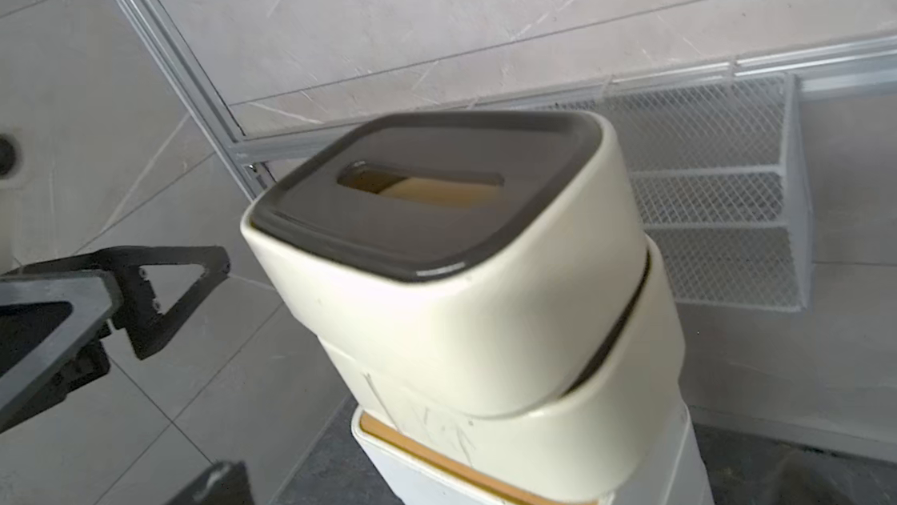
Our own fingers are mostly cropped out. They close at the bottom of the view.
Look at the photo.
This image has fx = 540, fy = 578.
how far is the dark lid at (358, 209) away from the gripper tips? approx. 171 mm
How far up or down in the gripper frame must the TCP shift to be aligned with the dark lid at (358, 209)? 31 mm down
